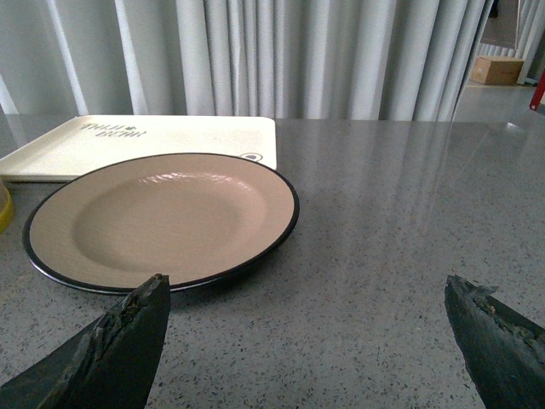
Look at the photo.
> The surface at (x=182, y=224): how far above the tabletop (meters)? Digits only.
0.016
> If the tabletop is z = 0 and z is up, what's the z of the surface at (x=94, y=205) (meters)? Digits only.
0.035
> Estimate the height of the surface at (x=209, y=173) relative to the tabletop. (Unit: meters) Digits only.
0.039
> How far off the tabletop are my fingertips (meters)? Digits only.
0.126
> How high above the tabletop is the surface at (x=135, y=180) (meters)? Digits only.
0.039
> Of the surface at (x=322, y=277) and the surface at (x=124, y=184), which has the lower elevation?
surface at (x=322, y=277)
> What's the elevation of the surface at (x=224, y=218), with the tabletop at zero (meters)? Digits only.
0.019
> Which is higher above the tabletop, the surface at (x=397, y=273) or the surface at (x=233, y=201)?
surface at (x=233, y=201)
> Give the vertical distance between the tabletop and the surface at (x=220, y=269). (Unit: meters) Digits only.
0.044
